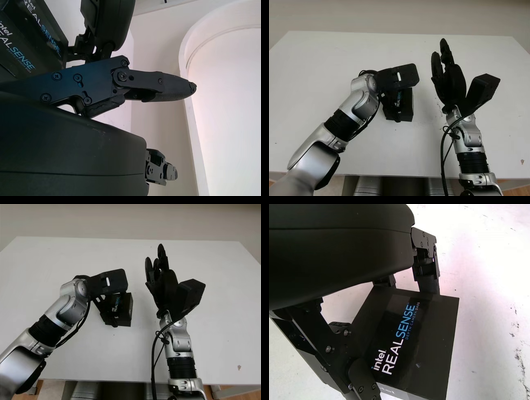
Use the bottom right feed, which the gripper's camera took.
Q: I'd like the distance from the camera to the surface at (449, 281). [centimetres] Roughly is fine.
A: That's 28 cm.
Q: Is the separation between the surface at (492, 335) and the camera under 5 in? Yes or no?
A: no
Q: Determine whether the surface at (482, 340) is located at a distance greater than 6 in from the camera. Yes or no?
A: yes
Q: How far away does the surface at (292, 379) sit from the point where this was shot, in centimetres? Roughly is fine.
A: It's roughly 20 cm from the lens.
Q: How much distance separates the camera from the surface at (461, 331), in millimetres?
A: 244 mm or so.
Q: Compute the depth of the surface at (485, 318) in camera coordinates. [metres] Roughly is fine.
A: About 0.25 m from the camera.
